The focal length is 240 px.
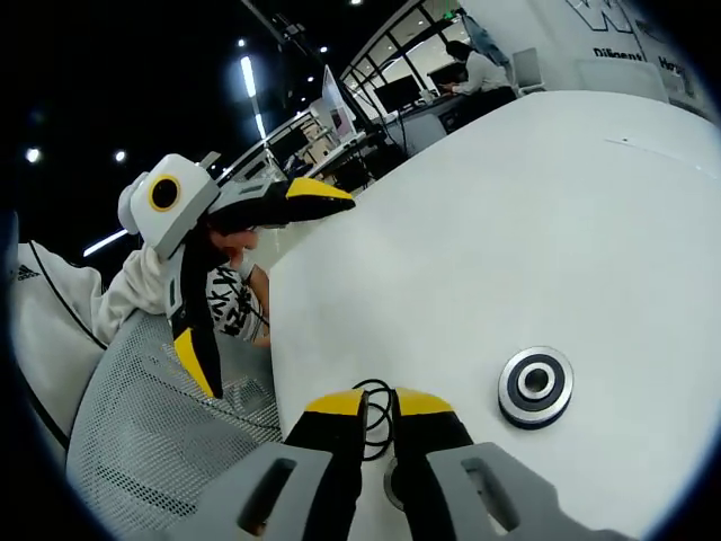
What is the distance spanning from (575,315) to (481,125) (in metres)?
0.595

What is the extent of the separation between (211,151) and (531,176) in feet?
18.714

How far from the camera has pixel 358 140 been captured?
578 millimetres

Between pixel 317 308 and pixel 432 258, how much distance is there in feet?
0.487

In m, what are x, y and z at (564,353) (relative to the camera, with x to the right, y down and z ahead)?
(0.113, 0.045, 0.101)

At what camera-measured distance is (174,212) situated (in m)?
0.135

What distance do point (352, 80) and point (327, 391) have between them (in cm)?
598.0

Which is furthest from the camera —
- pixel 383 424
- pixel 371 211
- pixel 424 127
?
pixel 424 127

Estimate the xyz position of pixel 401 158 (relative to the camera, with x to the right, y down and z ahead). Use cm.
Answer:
(32.8, -129.4, 236.8)

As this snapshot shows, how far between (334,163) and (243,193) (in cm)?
54.4

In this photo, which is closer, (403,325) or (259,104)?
(403,325)

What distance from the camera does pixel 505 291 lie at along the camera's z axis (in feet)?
0.520

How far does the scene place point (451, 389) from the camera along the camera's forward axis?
0.432 ft

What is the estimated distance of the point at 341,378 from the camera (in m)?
0.186

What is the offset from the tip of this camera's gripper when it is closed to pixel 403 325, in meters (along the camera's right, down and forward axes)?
(0.023, -0.022, 0.067)

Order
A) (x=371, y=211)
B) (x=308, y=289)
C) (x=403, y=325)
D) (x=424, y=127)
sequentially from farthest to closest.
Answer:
1. (x=424, y=127)
2. (x=371, y=211)
3. (x=308, y=289)
4. (x=403, y=325)

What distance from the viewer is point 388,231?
32.7 cm

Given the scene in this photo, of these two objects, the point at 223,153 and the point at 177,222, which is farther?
the point at 223,153

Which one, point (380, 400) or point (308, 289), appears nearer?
point (380, 400)

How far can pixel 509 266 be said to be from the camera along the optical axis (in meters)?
0.170

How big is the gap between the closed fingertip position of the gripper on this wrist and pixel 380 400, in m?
0.037

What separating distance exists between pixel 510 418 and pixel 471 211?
8.79 inches

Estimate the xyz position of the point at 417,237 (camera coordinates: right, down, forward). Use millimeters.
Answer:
(54, -47, 274)

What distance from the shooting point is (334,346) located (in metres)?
0.221

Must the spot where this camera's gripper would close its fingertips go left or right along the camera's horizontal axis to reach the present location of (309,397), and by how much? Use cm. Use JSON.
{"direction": "left", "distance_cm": 5.9}

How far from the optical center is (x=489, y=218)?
0.740ft

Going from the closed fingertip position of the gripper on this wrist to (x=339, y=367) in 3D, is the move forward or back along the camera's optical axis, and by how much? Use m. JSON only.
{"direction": "forward", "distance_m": 0.071}
